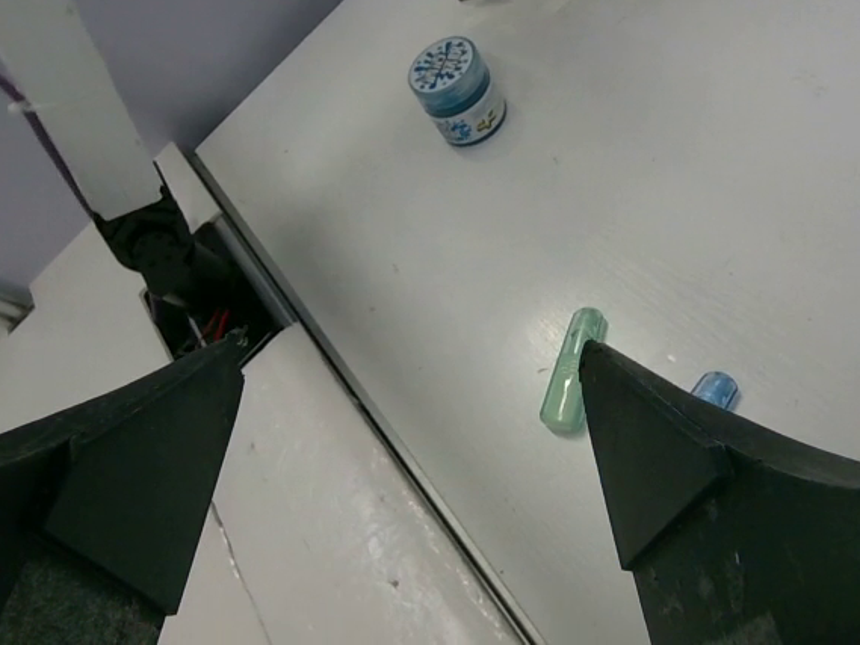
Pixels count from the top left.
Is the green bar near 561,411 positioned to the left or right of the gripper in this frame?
Right.
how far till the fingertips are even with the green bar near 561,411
3.8 inches.
